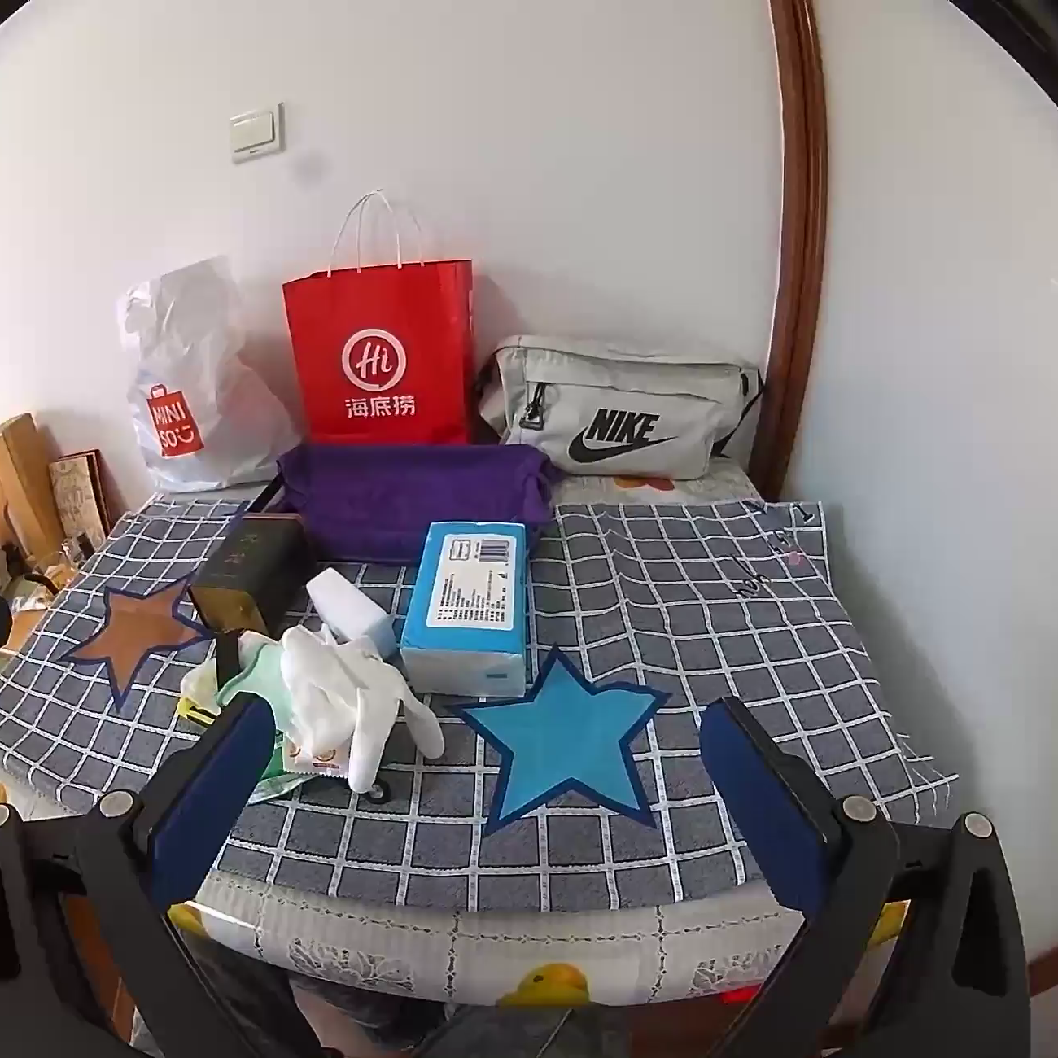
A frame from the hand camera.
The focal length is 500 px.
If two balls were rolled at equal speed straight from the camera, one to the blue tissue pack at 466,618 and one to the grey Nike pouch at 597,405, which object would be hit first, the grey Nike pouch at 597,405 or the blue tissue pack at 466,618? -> the blue tissue pack
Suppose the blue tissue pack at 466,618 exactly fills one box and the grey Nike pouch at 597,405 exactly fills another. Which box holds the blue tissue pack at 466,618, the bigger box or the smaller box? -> the smaller box
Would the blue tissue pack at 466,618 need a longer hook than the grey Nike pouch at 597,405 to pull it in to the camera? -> no
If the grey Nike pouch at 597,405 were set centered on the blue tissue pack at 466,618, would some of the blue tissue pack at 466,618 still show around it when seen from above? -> no
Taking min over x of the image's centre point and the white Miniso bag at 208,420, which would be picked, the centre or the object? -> the object
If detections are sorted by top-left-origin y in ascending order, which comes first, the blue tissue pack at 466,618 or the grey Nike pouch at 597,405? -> the grey Nike pouch
